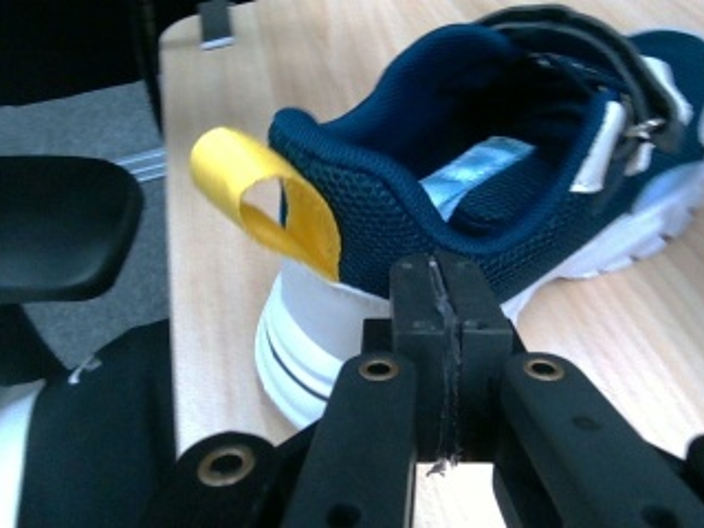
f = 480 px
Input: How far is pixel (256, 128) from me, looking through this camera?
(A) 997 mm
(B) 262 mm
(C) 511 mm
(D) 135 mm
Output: B
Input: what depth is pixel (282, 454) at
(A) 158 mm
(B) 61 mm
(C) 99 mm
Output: B
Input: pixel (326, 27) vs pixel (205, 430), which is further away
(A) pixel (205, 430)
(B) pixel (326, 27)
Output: B
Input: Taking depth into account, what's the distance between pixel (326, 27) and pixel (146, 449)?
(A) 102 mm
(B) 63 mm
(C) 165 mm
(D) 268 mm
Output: D
